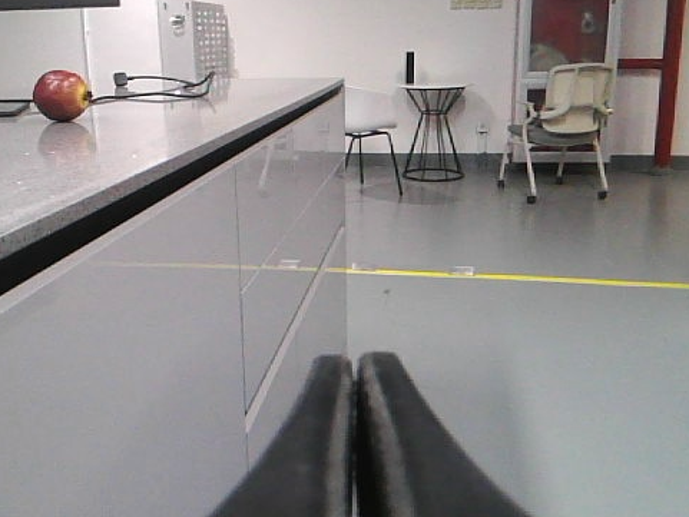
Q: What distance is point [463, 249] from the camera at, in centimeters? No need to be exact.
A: 368 cm
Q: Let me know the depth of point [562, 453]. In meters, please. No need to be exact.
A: 1.91 m
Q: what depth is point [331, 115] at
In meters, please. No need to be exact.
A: 1.83 m
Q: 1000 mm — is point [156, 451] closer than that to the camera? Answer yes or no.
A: yes
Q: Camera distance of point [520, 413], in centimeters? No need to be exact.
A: 211 cm
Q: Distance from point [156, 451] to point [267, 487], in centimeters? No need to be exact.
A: 68 cm
